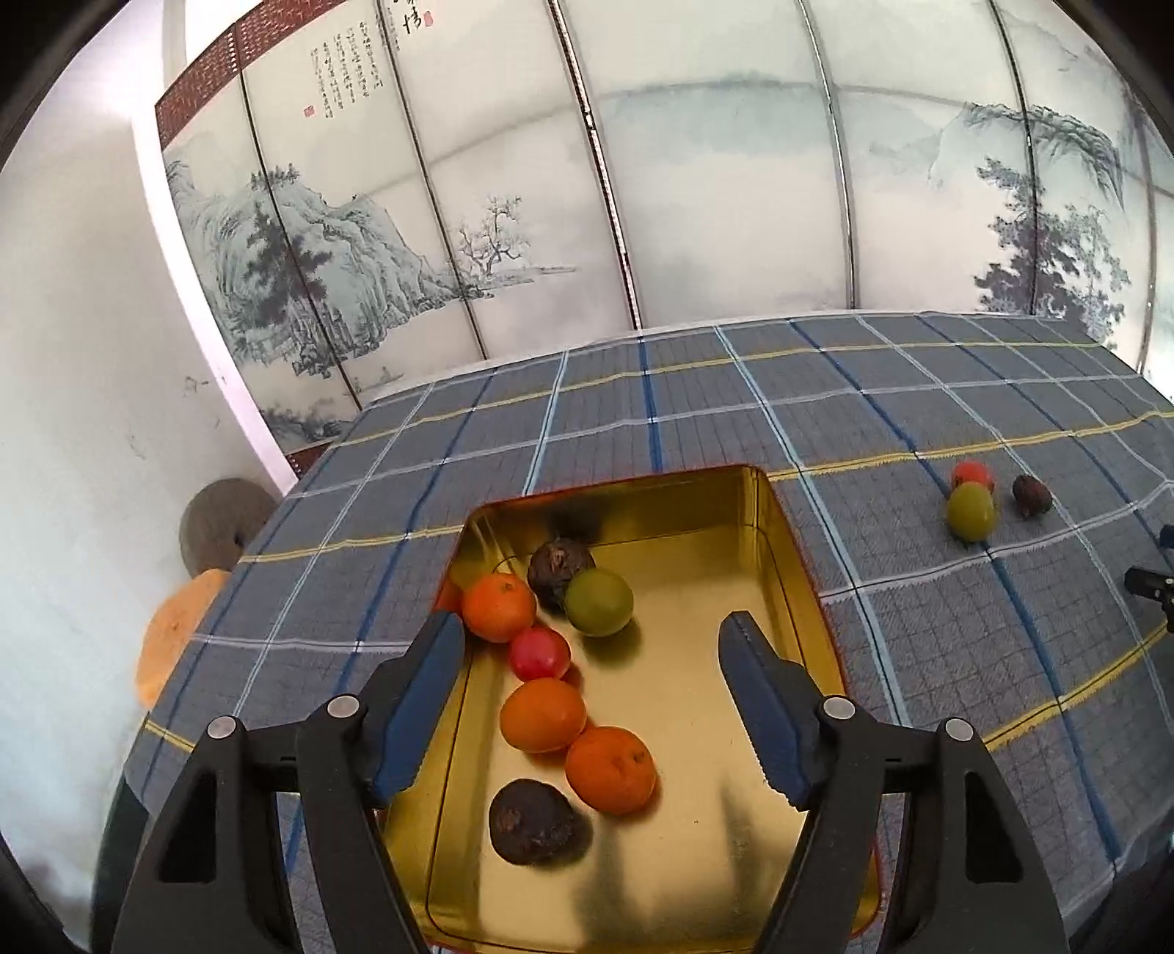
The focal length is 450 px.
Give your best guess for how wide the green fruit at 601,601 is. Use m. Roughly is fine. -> 0.03 meters
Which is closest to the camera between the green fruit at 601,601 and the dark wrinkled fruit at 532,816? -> the dark wrinkled fruit
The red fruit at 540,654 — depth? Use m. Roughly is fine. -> 0.20 meters
